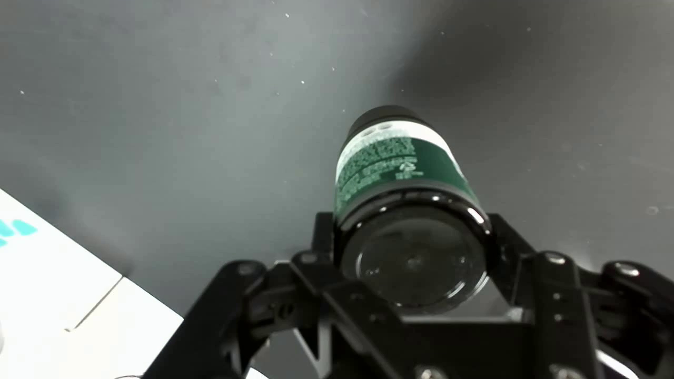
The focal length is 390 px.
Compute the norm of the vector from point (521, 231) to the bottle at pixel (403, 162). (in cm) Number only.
32.1

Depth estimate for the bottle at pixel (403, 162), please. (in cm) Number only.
14.8

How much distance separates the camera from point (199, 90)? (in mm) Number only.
375

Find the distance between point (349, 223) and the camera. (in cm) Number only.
13.8

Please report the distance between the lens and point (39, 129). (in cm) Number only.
40.9

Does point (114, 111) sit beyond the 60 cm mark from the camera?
no

